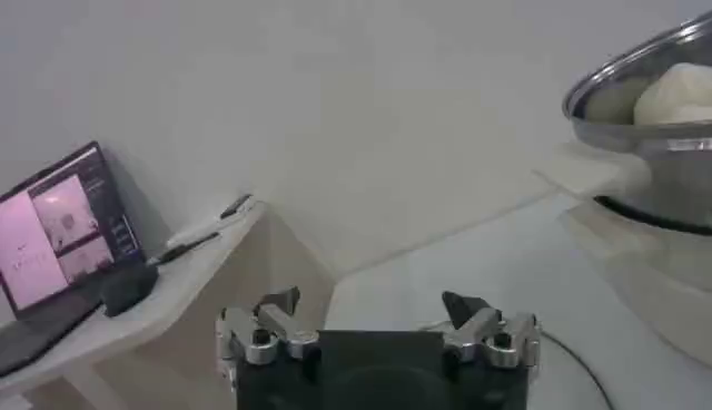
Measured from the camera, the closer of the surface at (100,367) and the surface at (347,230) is the surface at (347,230).
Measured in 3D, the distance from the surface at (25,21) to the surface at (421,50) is 26.6 inches.
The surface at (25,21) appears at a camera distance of 24.8 inches.
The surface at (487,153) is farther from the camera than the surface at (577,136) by 12.8 inches.
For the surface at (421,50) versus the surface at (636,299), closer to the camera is the surface at (636,299).
